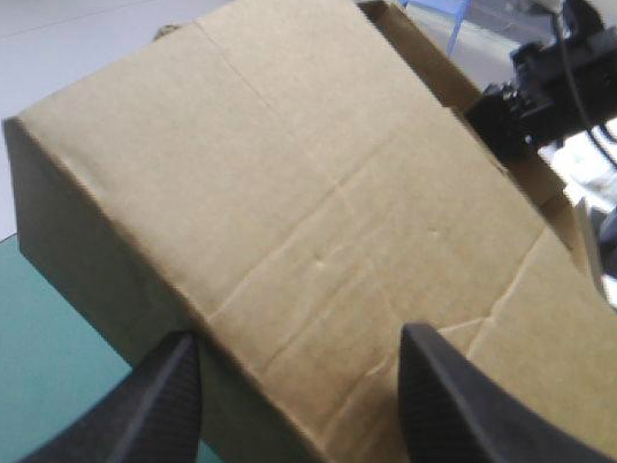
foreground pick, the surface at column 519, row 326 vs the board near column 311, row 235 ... The board near column 311, row 235.
